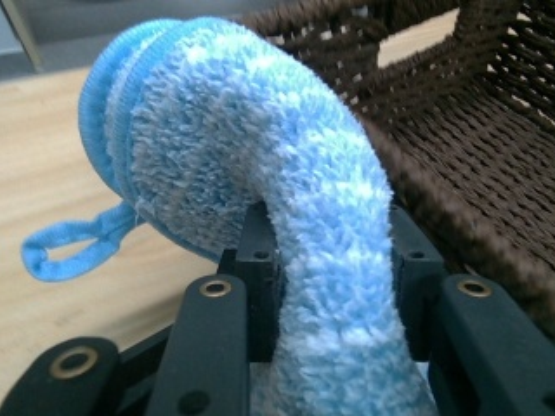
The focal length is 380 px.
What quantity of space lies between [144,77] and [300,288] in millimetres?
60

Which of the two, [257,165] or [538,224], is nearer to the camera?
[257,165]

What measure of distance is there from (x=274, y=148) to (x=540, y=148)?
28.3 centimetres

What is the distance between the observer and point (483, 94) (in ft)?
1.034

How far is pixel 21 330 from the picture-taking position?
7.06 inches

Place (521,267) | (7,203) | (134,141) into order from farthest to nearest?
1. (7,203)
2. (521,267)
3. (134,141)

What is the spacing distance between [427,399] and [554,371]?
2.6 centimetres

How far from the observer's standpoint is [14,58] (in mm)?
1197

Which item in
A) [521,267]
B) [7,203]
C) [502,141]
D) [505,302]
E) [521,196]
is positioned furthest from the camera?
[502,141]

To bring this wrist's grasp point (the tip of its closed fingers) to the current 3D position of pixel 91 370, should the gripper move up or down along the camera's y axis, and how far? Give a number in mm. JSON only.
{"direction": "down", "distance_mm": 17}

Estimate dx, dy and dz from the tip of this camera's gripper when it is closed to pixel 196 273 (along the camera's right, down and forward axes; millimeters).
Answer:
(-55, 28, 92)

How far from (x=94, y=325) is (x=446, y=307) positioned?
0.562ft

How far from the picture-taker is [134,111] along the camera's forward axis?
0.296 feet

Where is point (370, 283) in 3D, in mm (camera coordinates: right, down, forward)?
(18, 15, 74)

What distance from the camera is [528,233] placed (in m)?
0.230

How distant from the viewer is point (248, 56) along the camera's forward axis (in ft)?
0.278

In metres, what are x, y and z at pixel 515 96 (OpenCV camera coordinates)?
(0.202, -0.095, 0.314)

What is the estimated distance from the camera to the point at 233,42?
0.283ft

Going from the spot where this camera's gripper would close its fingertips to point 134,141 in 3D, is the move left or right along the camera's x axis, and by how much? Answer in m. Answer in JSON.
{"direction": "left", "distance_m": 0.047}

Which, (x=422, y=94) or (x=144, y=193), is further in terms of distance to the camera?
(x=422, y=94)

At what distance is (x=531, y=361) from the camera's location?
5.3 centimetres

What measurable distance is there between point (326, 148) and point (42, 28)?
5.398 ft

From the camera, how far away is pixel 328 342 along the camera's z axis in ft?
0.230

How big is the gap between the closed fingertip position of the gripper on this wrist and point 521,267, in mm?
70

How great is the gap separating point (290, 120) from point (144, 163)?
40 millimetres

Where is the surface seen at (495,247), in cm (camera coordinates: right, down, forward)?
(7.4, 1.3, 12.7)

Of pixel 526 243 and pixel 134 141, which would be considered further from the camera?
pixel 526 243
